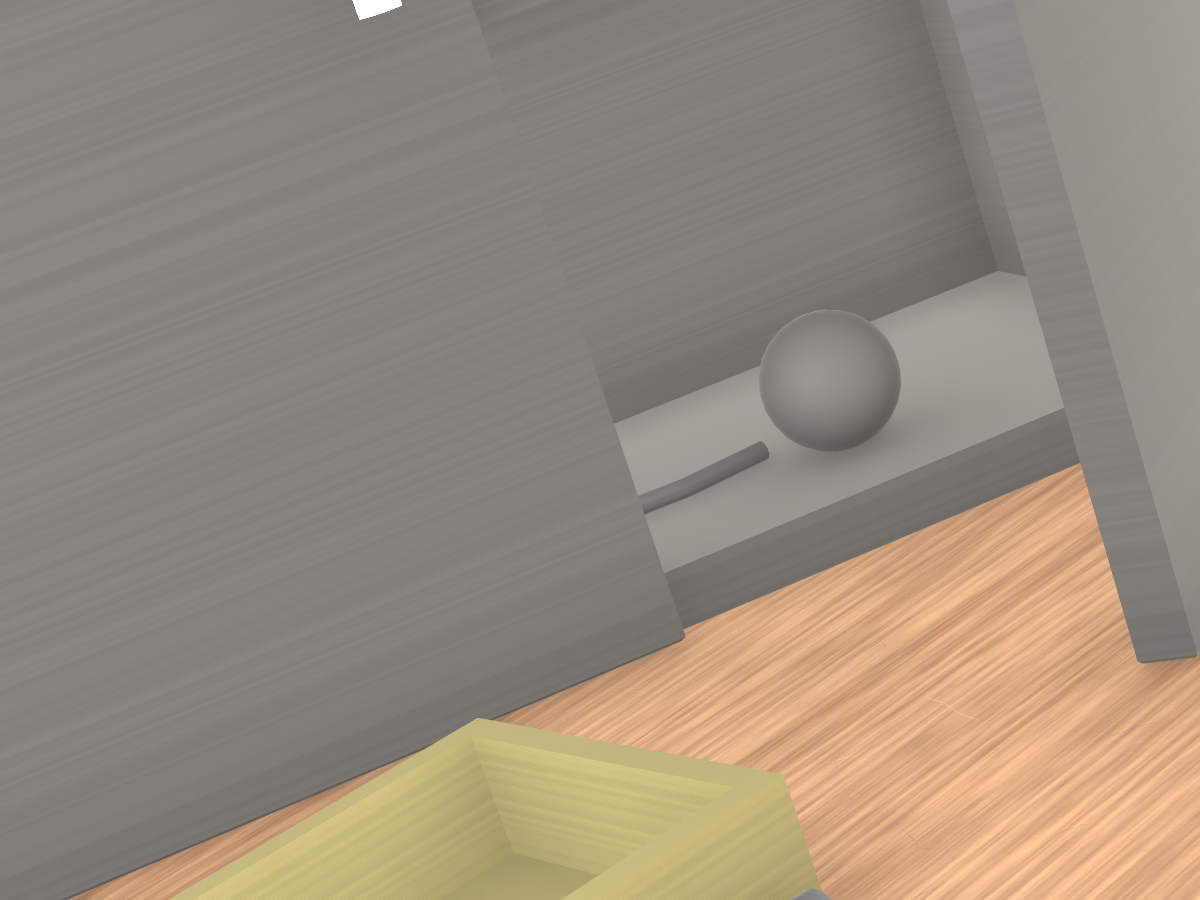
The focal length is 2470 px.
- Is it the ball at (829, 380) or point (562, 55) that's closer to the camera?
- That's the ball at (829, 380).
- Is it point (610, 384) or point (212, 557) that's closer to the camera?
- That's point (212, 557).
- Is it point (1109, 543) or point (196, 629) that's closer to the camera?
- That's point (1109, 543).
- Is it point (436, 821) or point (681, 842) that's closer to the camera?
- That's point (681, 842).
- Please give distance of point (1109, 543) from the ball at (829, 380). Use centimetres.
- About 18 centimetres.
